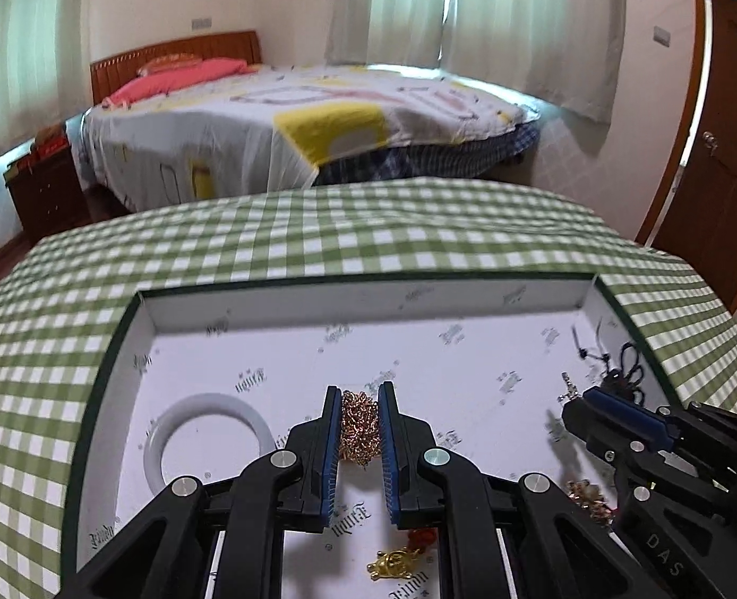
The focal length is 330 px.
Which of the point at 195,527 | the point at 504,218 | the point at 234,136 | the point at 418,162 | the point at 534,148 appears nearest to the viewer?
the point at 195,527

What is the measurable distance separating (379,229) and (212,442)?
0.205 metres

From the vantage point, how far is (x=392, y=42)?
1347 millimetres

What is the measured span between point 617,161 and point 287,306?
5.500 feet

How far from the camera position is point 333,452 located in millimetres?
78

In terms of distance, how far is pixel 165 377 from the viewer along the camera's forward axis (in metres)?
0.160

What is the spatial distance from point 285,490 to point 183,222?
312 millimetres

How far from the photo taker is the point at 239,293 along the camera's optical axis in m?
0.178

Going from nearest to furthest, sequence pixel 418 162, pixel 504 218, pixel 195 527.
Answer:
1. pixel 195 527
2. pixel 504 218
3. pixel 418 162

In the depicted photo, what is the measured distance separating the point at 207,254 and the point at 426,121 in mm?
559

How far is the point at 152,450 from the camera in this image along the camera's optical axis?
12.6 cm

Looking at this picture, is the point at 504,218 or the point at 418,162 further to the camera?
the point at 418,162

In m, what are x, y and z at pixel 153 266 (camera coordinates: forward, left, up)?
(0.237, 0.185, 0.030)

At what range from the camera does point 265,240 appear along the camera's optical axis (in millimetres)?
265

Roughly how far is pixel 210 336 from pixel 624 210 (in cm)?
177.1

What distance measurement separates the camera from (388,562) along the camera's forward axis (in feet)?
0.327

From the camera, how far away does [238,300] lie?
0.592 ft

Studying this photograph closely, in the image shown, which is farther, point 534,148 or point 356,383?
point 534,148

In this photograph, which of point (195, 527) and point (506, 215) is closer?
point (195, 527)

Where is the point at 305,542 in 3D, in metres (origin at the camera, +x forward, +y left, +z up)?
(0.107, 0.026, -0.102)

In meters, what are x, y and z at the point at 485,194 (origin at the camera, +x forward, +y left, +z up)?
(0.408, -0.159, 0.144)

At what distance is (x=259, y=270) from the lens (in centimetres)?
23.9

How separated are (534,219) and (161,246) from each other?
1.450 ft
